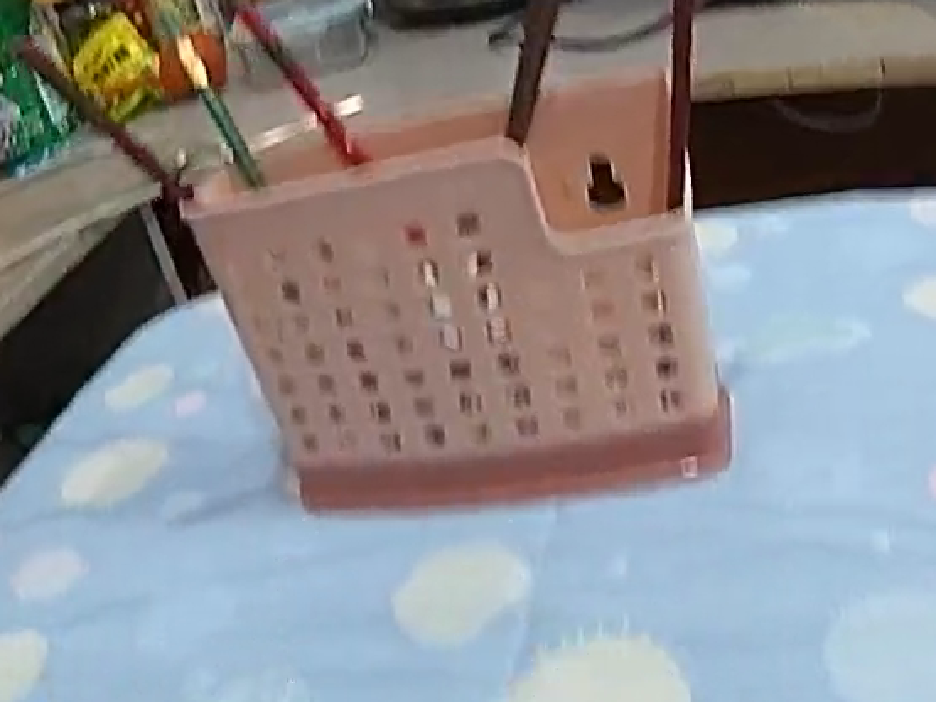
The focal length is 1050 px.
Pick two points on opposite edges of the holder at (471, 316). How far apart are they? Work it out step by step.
Physical size ≈ 15.5 cm
Edges: (420, 122), (495, 501)
Size in the image = √((495 - 420)² + (501 - 122)²) = 386 px
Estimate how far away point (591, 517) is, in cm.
39.9
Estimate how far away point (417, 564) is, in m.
0.41
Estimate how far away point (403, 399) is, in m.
0.41
